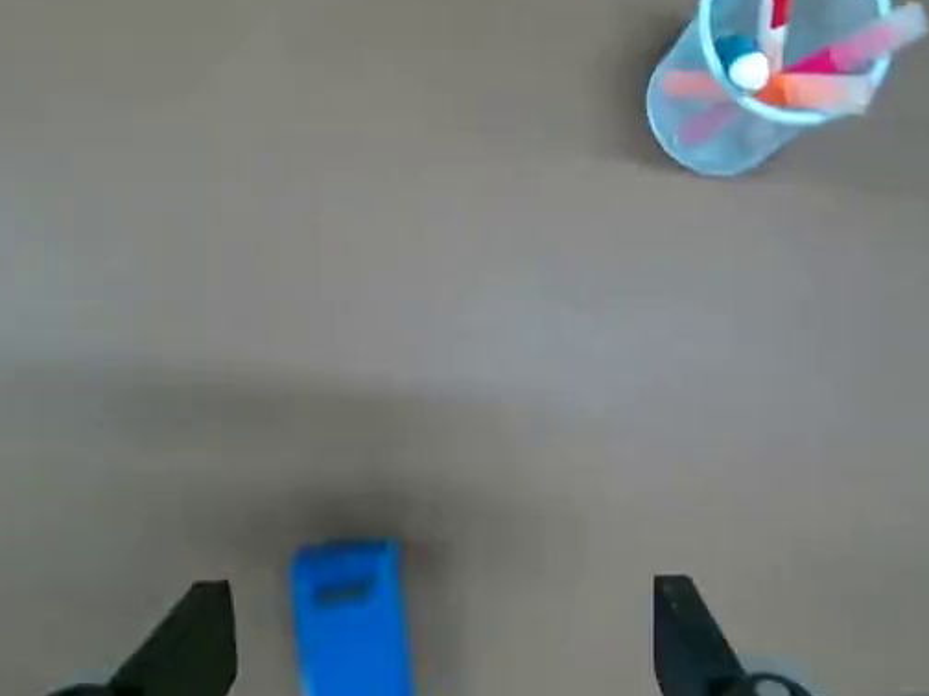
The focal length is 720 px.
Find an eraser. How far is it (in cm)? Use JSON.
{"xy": [352, 650], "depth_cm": 35.2}
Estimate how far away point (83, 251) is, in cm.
39.4
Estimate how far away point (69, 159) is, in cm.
39.7
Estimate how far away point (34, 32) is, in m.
0.401
